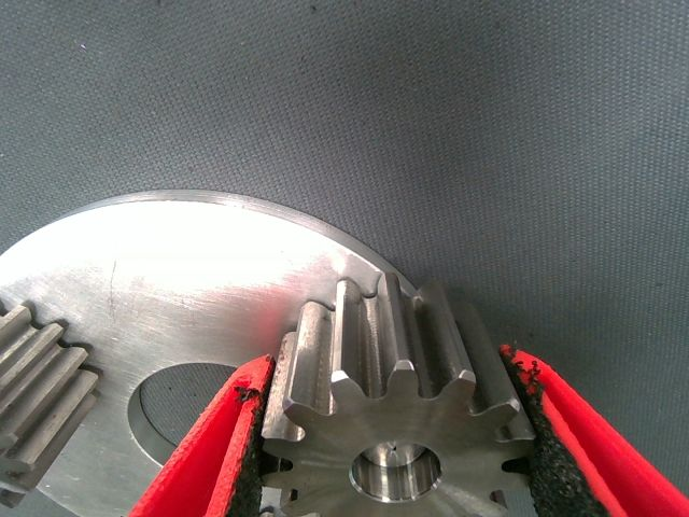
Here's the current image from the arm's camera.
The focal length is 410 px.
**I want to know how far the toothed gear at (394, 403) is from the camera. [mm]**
67

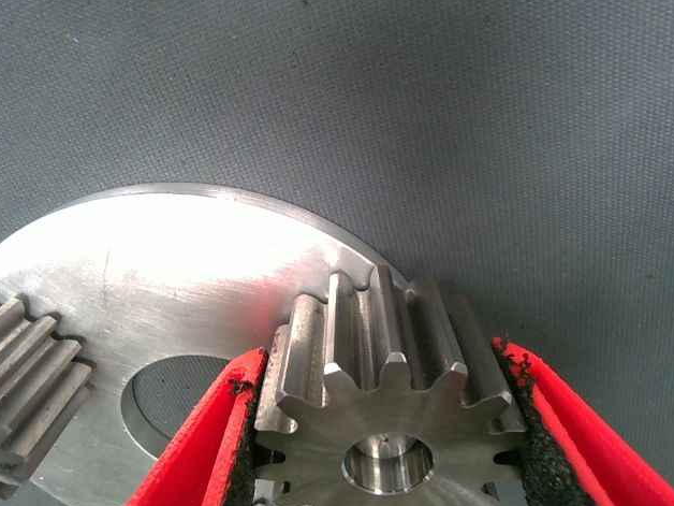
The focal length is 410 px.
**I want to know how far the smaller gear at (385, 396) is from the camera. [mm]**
67

